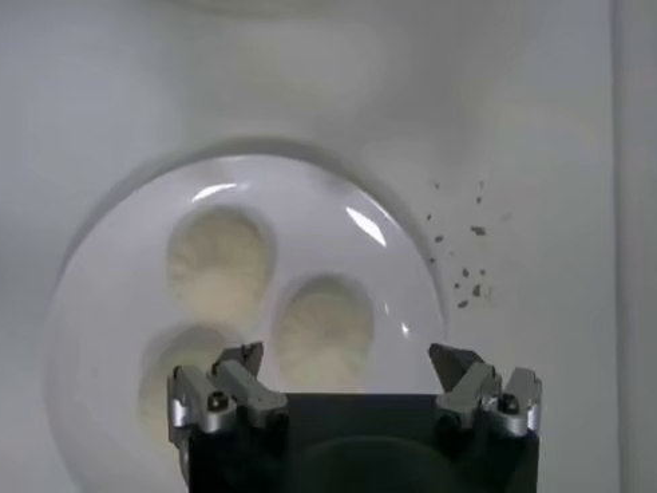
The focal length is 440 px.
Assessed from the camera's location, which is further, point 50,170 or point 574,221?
point 574,221

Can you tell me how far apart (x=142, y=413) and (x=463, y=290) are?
0.290 m

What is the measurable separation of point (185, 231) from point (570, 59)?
0.411 metres

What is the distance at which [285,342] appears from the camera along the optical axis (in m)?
0.370

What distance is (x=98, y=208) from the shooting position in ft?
1.167

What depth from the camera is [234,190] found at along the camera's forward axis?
36.0 centimetres

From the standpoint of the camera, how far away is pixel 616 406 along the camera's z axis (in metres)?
0.423

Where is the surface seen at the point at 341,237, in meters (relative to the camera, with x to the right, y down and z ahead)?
(0.011, -0.007, 0.378)

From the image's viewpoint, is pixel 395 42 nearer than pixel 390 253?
No

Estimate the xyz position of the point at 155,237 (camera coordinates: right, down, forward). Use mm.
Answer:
(-135, -7, 347)

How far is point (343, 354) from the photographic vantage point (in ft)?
1.241

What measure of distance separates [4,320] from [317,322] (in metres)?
0.242

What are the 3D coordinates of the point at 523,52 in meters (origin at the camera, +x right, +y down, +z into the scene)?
(0.194, -0.191, 0.440)

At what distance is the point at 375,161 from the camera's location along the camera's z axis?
40.2 cm

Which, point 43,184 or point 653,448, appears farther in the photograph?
point 653,448

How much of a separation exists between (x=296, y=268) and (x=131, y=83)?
0.679 feet

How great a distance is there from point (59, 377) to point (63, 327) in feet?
0.119

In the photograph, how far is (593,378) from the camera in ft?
1.380

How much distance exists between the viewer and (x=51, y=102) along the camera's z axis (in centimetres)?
35.7

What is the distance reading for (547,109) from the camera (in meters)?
0.438

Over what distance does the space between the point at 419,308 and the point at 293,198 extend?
14.3 cm
